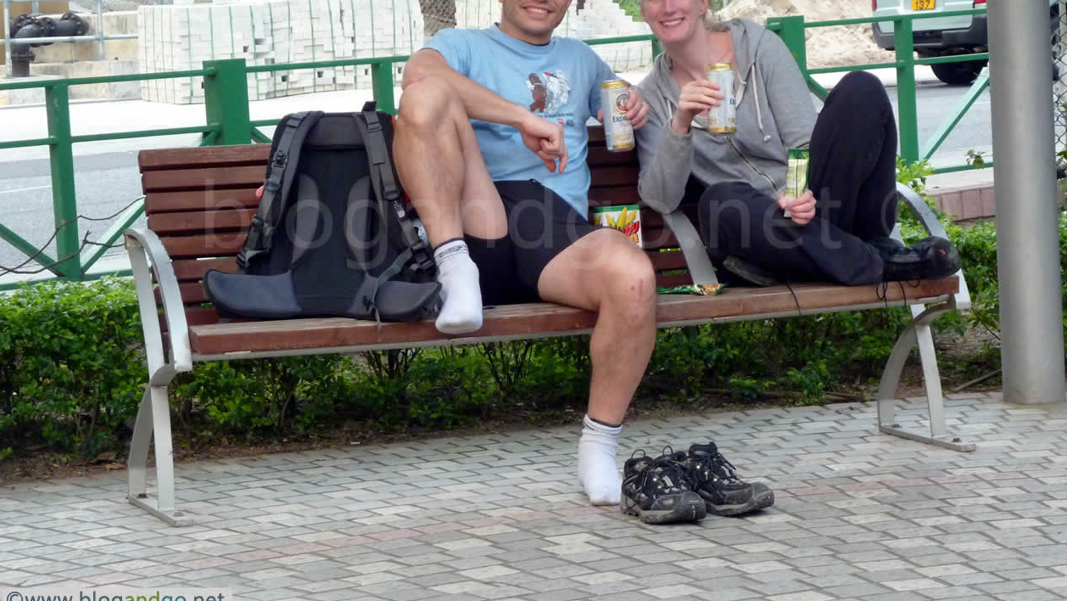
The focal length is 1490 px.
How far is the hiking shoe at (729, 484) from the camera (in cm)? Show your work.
Edge pixels: (680, 452), (756, 513)
Physical size across the view ≈ 27.4 cm
Size in pixels = √((756 − 680)² + (513 − 452)²) = 97 px
Depth = focal length × physical size ÷ size in pixels = 1490 × 27.4 ÷ 97 = 420.9 cm
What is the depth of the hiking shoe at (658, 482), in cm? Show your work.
Edge pixels: (621, 503), (705, 504)
Physical size across the view ≈ 23.1 cm
Size in pixels = √((705 − 621)² + (504 − 503)²) = 84 px
Depth = focal length × physical size ÷ size in pixels = 1490 × 23.1 ÷ 84 = 409.8 cm
